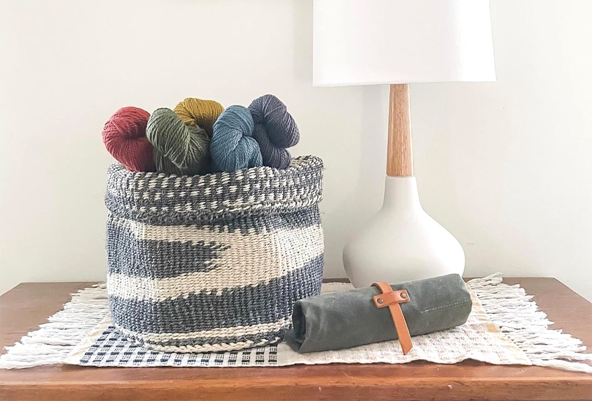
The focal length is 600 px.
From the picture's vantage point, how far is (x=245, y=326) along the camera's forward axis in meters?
0.78

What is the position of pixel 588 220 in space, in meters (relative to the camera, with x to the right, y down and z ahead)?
(0.56, 0.04, 1.16)

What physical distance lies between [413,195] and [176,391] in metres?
0.48

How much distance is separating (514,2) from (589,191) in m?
0.38

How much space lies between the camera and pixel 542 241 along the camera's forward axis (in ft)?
3.84

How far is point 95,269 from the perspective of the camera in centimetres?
116

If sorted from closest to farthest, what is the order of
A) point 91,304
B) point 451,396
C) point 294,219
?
1. point 451,396
2. point 294,219
3. point 91,304

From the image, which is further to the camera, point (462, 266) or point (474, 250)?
point (474, 250)

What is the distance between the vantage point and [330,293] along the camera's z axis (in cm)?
91

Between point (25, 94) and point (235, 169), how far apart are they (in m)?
0.57

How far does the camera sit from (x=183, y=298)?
77 cm

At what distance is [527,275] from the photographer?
118 centimetres

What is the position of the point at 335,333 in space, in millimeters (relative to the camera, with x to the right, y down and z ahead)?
(50, 166, 756)

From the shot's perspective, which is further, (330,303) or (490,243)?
(490,243)

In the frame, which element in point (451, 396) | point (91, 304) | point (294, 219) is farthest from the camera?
point (91, 304)

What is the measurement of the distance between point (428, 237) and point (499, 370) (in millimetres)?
250

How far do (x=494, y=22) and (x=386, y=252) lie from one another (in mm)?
507

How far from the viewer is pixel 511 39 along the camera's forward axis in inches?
43.9

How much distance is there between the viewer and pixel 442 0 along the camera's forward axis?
833mm

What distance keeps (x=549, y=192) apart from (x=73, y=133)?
35.7 inches

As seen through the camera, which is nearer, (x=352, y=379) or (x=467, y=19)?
(x=352, y=379)

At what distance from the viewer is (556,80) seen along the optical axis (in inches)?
44.3

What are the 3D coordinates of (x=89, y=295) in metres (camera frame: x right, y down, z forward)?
(-0.36, 0.16, 1.04)
